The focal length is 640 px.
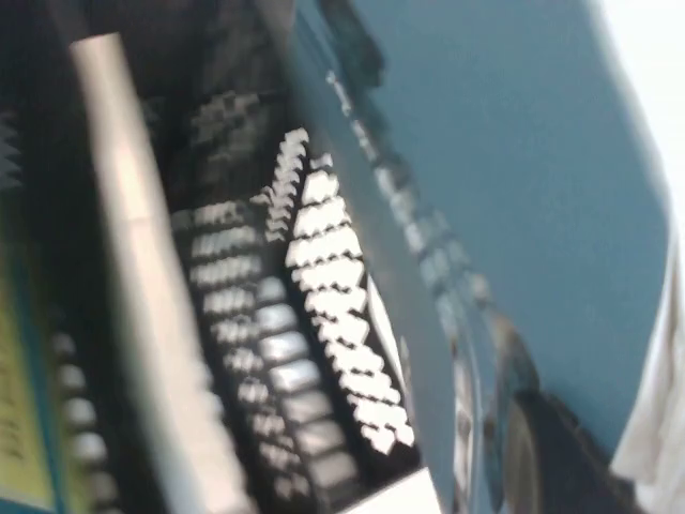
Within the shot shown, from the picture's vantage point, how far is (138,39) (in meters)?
0.316

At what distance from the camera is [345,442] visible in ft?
0.290

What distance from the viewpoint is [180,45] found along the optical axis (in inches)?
12.82

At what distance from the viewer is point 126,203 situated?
236 millimetres

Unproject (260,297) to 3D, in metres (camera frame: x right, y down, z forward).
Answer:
(-0.053, 0.021, 0.436)

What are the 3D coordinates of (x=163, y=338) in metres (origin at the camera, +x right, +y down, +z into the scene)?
(-0.058, 0.024, 0.216)

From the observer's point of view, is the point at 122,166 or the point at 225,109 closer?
the point at 122,166

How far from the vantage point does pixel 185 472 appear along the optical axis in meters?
0.207

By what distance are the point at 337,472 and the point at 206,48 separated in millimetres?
291

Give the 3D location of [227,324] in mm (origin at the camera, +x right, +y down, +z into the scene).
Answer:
(-74, 40, 432)

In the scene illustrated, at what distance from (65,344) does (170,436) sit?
21.9cm

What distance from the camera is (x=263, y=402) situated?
0.427m

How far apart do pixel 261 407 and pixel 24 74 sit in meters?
0.242

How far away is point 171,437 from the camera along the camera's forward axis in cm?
20.9

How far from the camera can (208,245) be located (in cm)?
42.4

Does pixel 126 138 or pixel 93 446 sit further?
pixel 93 446

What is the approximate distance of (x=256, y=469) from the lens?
41.5 centimetres

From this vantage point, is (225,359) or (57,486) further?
(225,359)

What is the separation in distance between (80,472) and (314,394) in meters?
0.149

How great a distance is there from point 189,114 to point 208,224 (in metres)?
0.083

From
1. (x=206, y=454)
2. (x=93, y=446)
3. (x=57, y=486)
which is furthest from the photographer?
(x=93, y=446)

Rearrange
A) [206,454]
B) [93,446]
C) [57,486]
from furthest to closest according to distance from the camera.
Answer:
[93,446] > [57,486] > [206,454]
